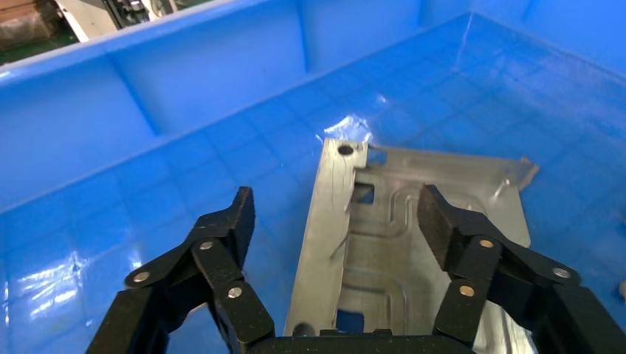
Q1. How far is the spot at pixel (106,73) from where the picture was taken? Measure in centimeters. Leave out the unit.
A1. 24.6

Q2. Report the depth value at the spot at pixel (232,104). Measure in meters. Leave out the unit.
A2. 0.331

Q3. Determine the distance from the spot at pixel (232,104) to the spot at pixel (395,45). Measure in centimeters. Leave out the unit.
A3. 22.5

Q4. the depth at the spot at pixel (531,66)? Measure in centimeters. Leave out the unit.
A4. 37.1

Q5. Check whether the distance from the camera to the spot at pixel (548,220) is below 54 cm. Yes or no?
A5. Yes.

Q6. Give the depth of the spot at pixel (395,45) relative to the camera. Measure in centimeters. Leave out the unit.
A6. 41.0

